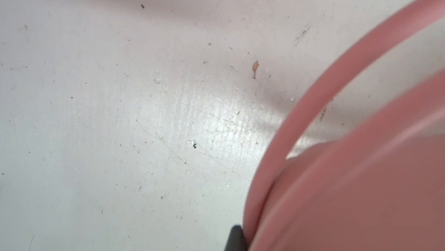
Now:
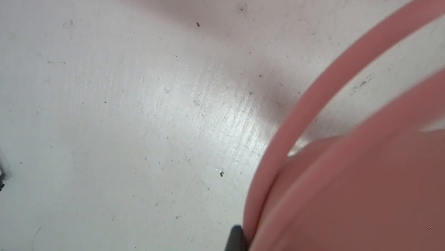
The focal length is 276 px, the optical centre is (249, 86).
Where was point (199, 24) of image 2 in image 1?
[143, 6]
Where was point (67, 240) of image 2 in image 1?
[62, 243]
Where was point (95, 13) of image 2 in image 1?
[46, 14]
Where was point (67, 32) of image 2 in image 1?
[23, 37]
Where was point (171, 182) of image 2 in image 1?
[150, 164]
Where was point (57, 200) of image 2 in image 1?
[44, 204]
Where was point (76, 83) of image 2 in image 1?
[41, 84]
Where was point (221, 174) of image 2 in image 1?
[194, 146]
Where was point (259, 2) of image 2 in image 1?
out of view
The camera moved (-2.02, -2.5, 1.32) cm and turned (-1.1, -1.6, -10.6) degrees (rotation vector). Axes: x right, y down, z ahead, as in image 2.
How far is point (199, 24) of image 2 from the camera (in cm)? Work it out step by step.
Match in image 1: (143, 6)
Lens distortion: small, but non-square pixels can throw off triangulation
Estimated depth ≈ 14.3 cm
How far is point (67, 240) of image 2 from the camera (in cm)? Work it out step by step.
Match in image 1: (62, 243)
Lens distortion: small, but non-square pixels can throw off triangulation
Estimated depth ≈ 19.7 cm
